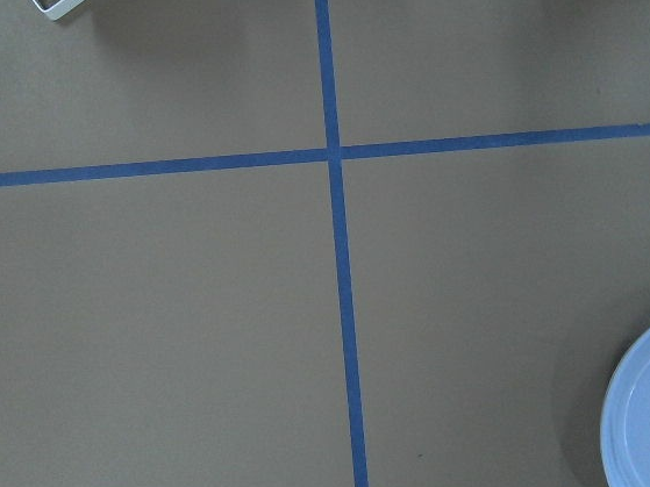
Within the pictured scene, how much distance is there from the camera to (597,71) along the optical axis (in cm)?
40.3

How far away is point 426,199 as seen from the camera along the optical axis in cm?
39.9

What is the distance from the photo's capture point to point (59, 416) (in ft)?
1.29

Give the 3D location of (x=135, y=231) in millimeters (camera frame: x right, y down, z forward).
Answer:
(-139, -9, 399)

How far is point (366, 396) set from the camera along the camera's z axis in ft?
1.29

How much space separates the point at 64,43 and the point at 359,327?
0.30 m

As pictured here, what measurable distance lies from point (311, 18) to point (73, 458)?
1.202 ft

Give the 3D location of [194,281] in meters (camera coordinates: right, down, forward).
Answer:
(-0.095, 0.028, 0.397)

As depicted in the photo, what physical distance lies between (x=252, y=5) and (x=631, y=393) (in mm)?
398

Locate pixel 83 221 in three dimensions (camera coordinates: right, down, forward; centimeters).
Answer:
(-17.7, -1.6, 39.9)

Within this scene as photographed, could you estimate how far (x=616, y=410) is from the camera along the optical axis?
0.38 metres

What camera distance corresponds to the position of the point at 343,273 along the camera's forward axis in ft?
1.30

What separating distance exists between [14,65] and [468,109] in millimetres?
339

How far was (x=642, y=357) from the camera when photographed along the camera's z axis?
379mm

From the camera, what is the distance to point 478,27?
40.4 cm

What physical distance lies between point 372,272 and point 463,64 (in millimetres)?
170

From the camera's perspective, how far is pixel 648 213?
399mm

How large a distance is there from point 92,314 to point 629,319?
0.39 metres
